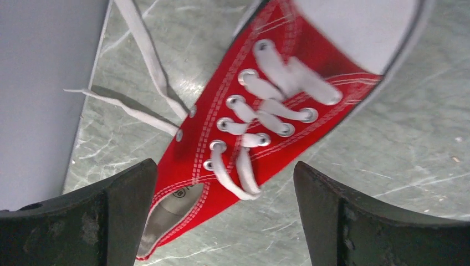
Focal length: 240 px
Prompt: Am I, at my fingertips, closer than 20 cm to the shoe near (317, 52)?
Response: yes

